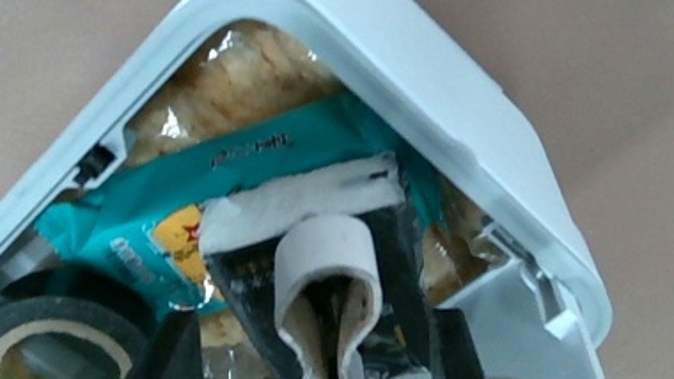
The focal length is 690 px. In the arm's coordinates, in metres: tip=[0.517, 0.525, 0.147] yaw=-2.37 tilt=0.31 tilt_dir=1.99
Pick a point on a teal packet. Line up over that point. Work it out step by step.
Teal packet: at (132, 229)
Where the gripper would land: (313, 340)
Gap right in the picture ≈ -0.059 m
Gap up in the picture ≈ 0.003 m
Picture right, in the arm's axes = (cos(yaw), sin(yaw)) = (cos(-2.37), sin(-2.37)) = (-0.717, -0.697)
Picture up, in the arm's axes = (-sin(yaw), cos(yaw)) = (0.697, -0.717)
Move = gap right × picture right + gap up × picture up = -0.059 × (-0.717, -0.697) + 0.003 × (0.697, -0.717) = (0.044, 0.039) m
Goal = tip + move = (0.517, 0.525) + (0.044, 0.039) = (0.561, 0.564) m
Distance to move = √(0.044² + 0.039²) = 0.059 m
Lined up before moving (within 0.02 m)? 0.059 ≥ 0.02, so no
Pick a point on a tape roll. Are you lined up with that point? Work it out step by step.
Tape roll: at (64, 332)
Where the gripper would land: (313, 340)
Gap right in the picture ≈ -0.079 m
Gap up in the picture ≈ -0.025 m
Picture right, in the arm's axes = (cos(yaw), sin(yaw)) = (cos(-2.37), sin(-2.37)) = (-0.717, -0.697)
Picture up, in the arm's axes = (-sin(yaw), cos(yaw)) = (0.697, -0.717)
Move = gap right × picture right + gap up × picture up = -0.079 × (-0.717, -0.697) + (-0.025) × (0.697, -0.717) = (0.039, 0.073) m
Goal = tip + move = (0.517, 0.525) + (0.039, 0.073) = (0.556, 0.598) m
Distance to move = √(0.039² + 0.073²) = 0.083 m
Lined up (within 0.02 m)? 0.083 ≥ 0.02, so no
